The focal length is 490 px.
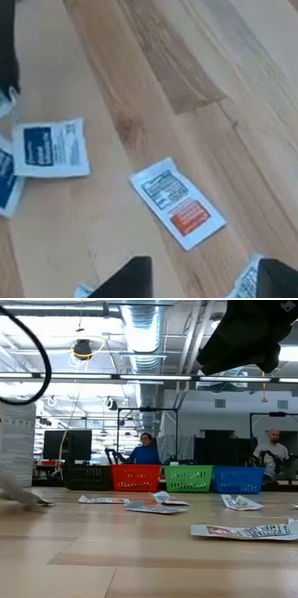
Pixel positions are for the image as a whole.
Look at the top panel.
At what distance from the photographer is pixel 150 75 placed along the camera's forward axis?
1.239 feet

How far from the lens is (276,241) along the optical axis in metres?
0.284

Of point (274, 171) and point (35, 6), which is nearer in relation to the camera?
point (274, 171)

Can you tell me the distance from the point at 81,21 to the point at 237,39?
132 millimetres

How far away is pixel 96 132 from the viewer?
1.142ft

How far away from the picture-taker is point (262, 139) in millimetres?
331

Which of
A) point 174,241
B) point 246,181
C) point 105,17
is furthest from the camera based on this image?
point 105,17

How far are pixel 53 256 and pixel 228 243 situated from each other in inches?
4.17

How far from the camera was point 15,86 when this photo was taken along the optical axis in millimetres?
333

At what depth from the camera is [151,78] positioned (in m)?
0.375

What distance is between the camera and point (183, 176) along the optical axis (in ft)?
1.037

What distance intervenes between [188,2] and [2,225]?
0.245 meters

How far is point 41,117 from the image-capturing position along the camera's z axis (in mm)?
362

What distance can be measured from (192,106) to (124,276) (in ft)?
0.887

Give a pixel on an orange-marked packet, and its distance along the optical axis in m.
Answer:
(177, 203), 0.304 m

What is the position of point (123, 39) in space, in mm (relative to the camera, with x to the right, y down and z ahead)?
(-20, -88, 405)

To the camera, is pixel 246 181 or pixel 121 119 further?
pixel 121 119

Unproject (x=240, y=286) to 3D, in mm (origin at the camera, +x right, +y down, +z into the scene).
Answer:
(51, 77, 267)
